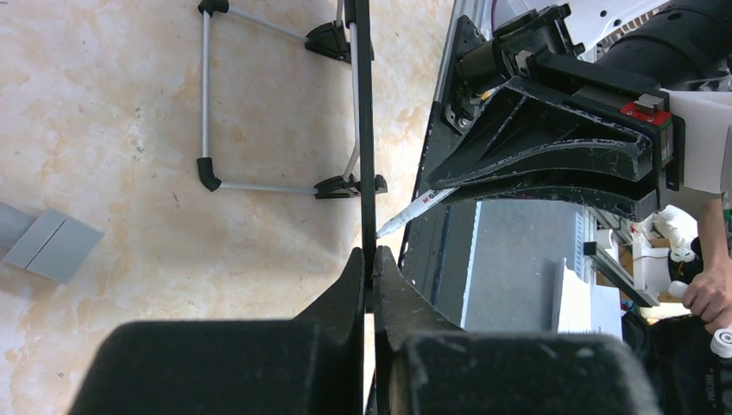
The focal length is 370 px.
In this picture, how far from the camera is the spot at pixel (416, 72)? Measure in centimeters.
The depth is 48.3 centimeters.
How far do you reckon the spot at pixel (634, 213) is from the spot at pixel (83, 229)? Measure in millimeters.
About 295 millimeters.
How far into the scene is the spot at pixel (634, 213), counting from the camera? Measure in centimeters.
Roughly 19.1 centimeters from the viewpoint.
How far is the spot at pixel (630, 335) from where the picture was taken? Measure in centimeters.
Around 96.4 centimeters.
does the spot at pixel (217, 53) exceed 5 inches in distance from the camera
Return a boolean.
True
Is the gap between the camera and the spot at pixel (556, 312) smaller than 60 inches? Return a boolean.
True
